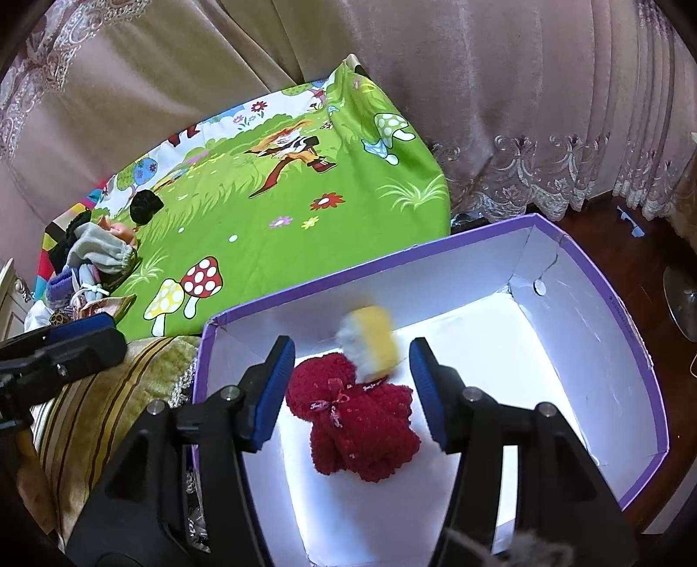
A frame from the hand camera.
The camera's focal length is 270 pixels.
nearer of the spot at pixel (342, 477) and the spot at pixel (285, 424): the spot at pixel (342, 477)
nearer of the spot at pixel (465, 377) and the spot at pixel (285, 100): the spot at pixel (465, 377)
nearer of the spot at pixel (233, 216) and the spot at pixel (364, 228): the spot at pixel (364, 228)
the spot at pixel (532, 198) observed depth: 81 cm
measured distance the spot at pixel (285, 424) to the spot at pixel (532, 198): 103 cm
